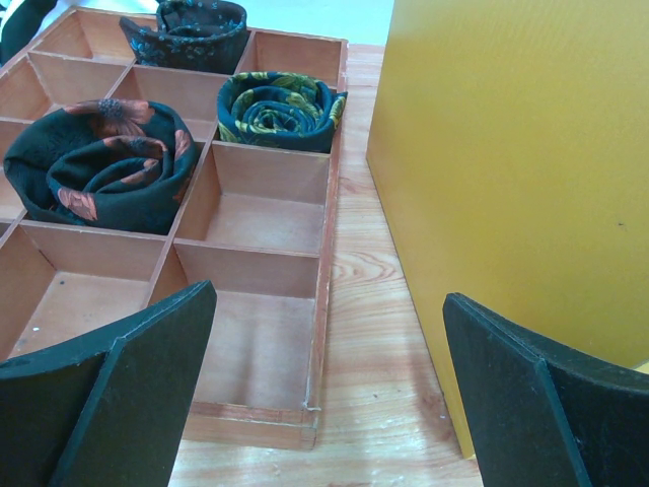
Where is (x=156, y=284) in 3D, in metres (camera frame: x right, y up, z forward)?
(-0.088, -0.019, 0.200)

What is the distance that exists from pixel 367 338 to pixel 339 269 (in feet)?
0.172

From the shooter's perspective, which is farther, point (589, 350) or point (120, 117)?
point (120, 117)

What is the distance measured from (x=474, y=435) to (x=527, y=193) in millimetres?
82

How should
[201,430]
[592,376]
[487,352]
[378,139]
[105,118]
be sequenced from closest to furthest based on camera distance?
[592,376] < [487,352] < [201,430] < [105,118] < [378,139]

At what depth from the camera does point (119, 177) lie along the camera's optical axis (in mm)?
242

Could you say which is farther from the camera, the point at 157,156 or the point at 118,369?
the point at 157,156

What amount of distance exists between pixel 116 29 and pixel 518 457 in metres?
0.453

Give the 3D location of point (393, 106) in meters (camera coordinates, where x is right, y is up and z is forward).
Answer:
(0.042, 0.093, 0.260)

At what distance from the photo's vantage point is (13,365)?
0.068m

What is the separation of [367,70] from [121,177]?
0.296 metres

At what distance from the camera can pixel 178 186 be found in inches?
8.76

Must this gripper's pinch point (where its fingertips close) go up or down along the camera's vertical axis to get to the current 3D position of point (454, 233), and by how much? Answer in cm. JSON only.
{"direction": "up", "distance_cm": 2.5}

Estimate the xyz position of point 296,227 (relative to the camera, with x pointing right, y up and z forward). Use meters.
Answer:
(-0.025, 0.014, 0.286)

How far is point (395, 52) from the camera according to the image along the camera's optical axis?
24.8 centimetres

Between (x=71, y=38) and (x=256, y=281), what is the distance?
0.311 meters

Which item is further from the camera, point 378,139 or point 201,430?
point 378,139

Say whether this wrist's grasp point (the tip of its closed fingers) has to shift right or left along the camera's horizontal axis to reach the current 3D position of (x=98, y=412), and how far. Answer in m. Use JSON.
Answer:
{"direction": "left", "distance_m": 0.044}

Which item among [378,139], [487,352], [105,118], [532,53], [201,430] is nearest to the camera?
[487,352]

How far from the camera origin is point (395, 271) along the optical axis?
0.894ft

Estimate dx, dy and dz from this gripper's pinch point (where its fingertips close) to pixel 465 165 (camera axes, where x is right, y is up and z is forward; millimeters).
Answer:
(62, 55, 29)

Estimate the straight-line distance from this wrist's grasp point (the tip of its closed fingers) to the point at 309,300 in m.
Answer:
0.103

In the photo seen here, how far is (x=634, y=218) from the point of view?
9.9cm

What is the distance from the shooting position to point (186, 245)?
0.708 feet

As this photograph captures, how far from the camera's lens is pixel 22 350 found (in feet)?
0.704

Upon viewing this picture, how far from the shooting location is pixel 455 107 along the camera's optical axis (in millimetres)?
182

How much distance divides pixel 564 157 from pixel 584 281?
38 mm
